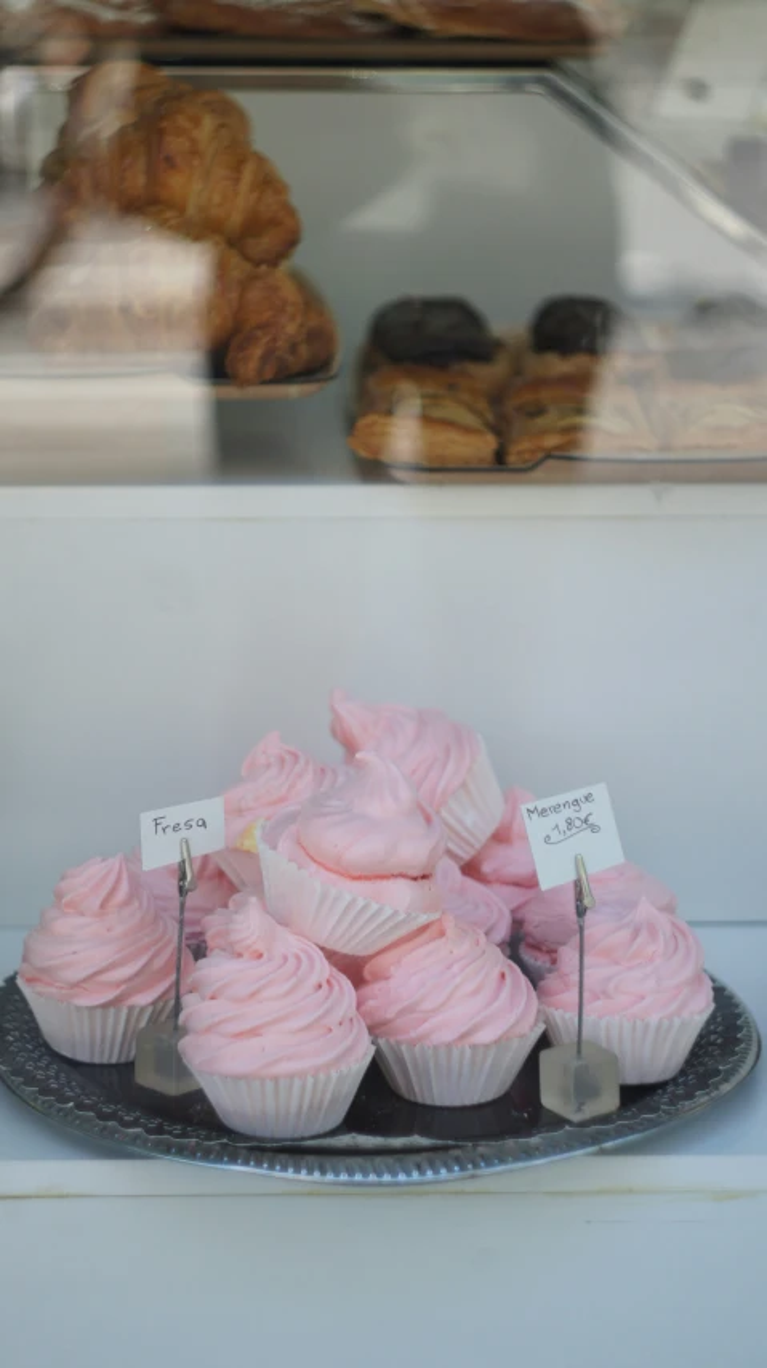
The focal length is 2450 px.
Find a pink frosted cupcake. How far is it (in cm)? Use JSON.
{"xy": [273, 1029], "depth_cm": 97.8}
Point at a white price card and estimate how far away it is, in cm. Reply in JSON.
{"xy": [572, 833], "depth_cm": 104.6}
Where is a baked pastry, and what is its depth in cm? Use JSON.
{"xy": [172, 162], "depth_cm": 124.3}
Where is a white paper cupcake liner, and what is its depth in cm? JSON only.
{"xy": [284, 1101], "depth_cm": 97.8}
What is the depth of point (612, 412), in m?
1.242
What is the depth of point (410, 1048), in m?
1.006
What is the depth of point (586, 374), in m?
1.286
